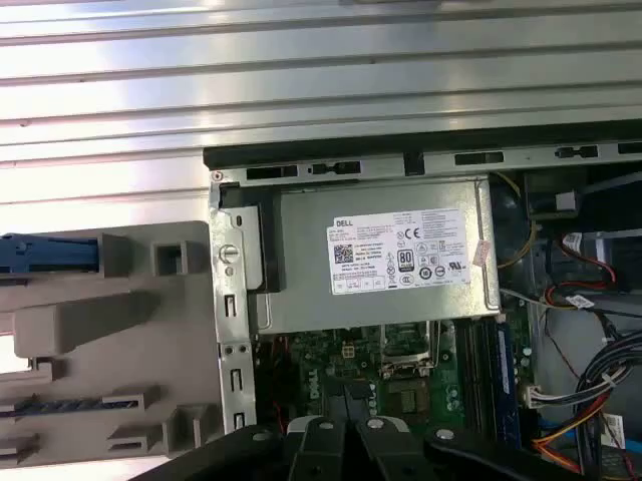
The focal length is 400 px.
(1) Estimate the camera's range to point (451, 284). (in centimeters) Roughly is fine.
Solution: That's 22 cm.
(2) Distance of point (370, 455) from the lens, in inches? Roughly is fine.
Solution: About 4 in.
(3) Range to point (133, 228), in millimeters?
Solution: It's roughly 369 mm from the lens.
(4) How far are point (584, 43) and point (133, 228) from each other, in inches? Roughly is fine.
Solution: That's roughly 19 in.
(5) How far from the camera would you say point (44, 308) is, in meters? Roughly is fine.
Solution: Depth: 0.23 m.
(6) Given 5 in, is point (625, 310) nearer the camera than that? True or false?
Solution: false
